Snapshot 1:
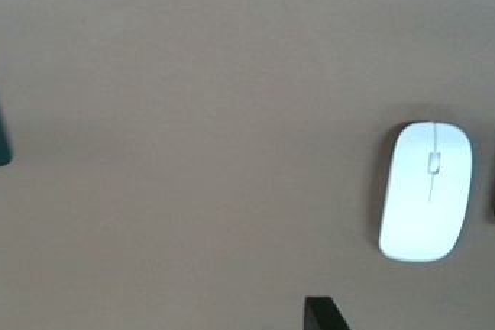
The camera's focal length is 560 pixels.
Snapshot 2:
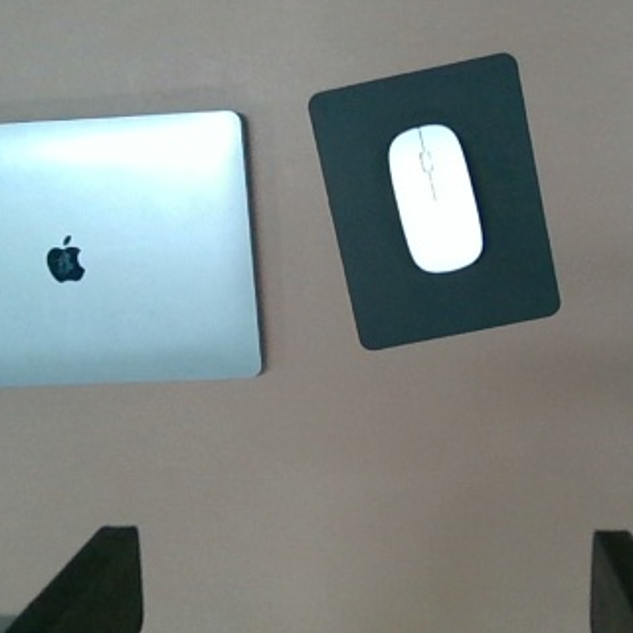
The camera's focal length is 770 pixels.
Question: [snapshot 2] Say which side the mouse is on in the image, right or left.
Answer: right

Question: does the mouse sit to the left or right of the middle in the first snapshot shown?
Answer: right

